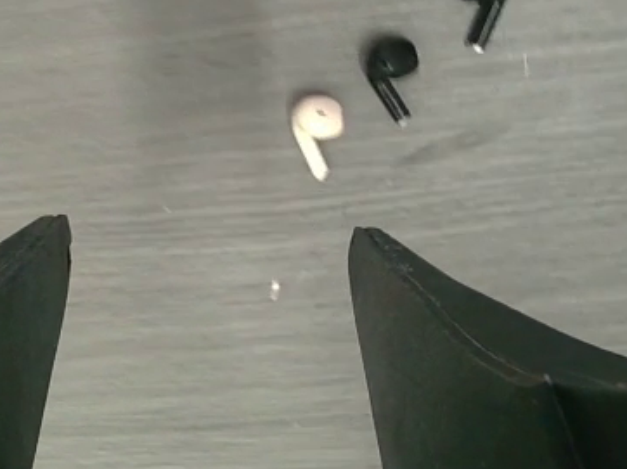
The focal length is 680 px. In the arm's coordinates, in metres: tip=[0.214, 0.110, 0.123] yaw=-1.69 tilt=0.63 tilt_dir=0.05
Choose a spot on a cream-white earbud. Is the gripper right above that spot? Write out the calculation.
Cream-white earbud: at (317, 113)
Spot straight below the gripper: (247, 139)
Offset right in the picture ≈ 0.026 m
Offset up in the picture ≈ 0.011 m
Picture right, in the arm's axes = (cos(yaw), sin(yaw)) = (cos(-1.69), sin(-1.69)) = (-0.119, -0.993)
Picture up, in the arm's axes = (-sin(yaw), cos(yaw)) = (0.993, -0.119)
Move = offset right * picture right + offset up * picture up = 0.026 * (-0.119, -0.993) + 0.011 * (0.993, -0.119) = (0.008, -0.027) m
Goal = tip + move = (0.214, 0.110) + (0.008, -0.027) = (0.222, 0.083) m
Length of the move = sqrt(0.008^2 + (-0.027)^2) = 0.028 m
Lined up (within 0.02 m)? 0.028 >= 0.02, so no
